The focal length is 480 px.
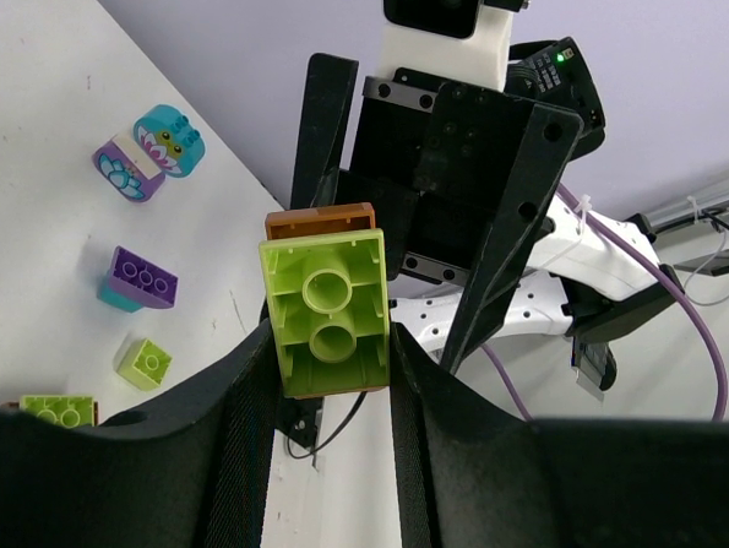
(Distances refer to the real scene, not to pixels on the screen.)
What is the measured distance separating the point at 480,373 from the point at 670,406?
0.53m

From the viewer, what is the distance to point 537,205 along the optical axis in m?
0.18

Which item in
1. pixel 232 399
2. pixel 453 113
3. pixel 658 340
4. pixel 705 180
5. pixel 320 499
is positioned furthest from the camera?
pixel 658 340

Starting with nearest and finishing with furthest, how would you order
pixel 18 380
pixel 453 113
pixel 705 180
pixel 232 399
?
pixel 232 399, pixel 453 113, pixel 18 380, pixel 705 180

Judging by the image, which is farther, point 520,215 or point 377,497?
point 377,497

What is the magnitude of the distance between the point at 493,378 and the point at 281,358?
122.3 cm

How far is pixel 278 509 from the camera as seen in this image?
0.50 meters

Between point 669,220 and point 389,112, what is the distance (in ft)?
2.34

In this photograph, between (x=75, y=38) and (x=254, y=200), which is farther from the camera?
(x=254, y=200)

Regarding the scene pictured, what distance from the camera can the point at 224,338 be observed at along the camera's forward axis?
0.53 meters

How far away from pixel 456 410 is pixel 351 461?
0.63 meters

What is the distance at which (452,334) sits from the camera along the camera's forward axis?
0.573 feet

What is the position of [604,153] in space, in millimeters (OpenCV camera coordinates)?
(351, -175, 702)

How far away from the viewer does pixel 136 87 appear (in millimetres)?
547

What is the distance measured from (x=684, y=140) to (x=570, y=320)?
38.8cm

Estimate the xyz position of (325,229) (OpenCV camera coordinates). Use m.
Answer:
(-0.011, -0.012, 0.129)

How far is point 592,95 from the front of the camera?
0.832 ft

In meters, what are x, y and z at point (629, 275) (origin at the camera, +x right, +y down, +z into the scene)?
(0.245, 0.001, 0.445)

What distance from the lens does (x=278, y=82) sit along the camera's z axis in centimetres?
64.1

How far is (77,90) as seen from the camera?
0.47 m

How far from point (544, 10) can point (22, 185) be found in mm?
575

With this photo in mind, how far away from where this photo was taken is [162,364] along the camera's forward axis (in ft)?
1.37

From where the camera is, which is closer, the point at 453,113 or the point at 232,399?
the point at 232,399
